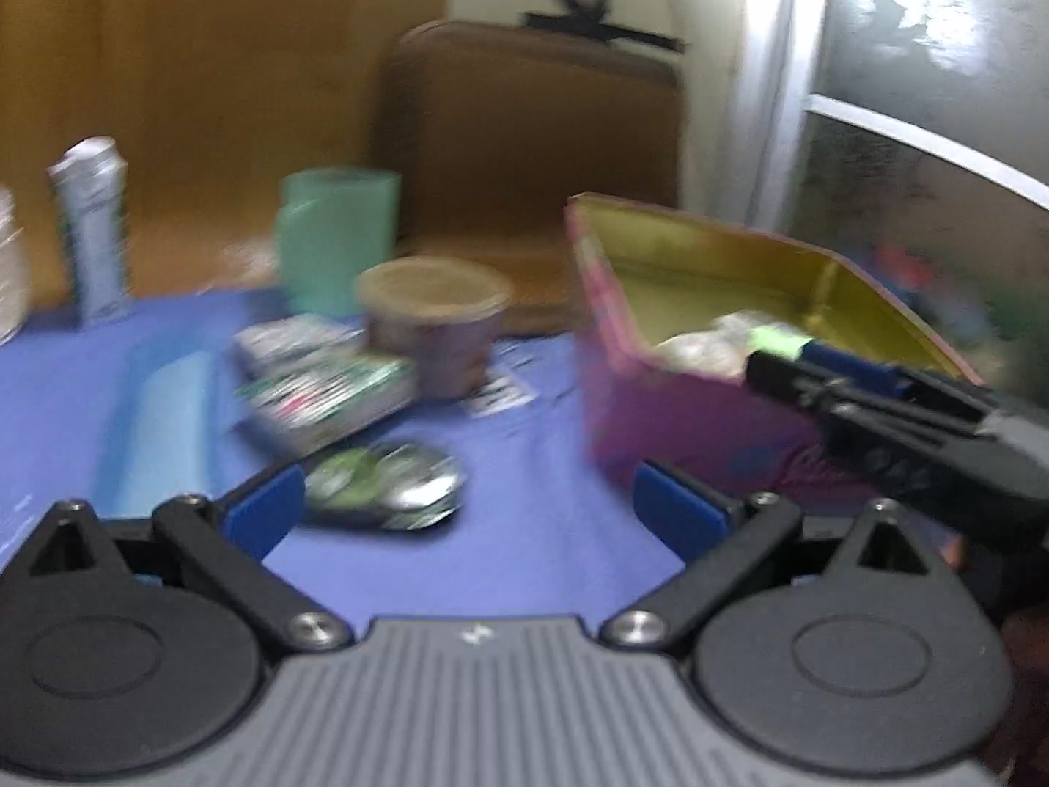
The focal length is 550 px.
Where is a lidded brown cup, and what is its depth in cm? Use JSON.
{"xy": [432, 339], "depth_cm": 28.5}
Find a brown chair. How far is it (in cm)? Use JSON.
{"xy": [528, 148], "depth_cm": 49.6}
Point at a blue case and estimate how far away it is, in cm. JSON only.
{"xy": [163, 420], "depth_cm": 25.0}
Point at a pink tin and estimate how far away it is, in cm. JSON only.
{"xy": [674, 428], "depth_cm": 23.4}
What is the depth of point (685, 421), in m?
0.231
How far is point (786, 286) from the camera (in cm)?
50.7
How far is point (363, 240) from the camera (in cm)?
37.9
